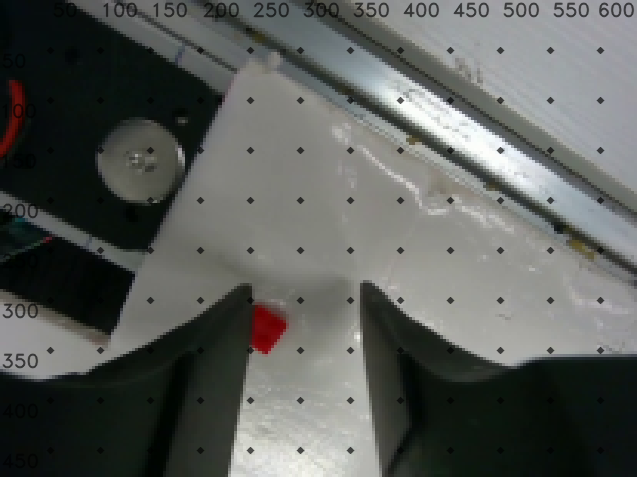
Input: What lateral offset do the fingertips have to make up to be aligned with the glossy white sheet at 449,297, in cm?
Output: right: 6.1 centimetres
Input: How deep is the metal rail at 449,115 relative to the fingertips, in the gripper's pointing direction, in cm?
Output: 7.3 centimetres
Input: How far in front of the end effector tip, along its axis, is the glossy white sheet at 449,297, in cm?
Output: 0.8 centimetres
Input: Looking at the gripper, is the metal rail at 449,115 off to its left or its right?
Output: right
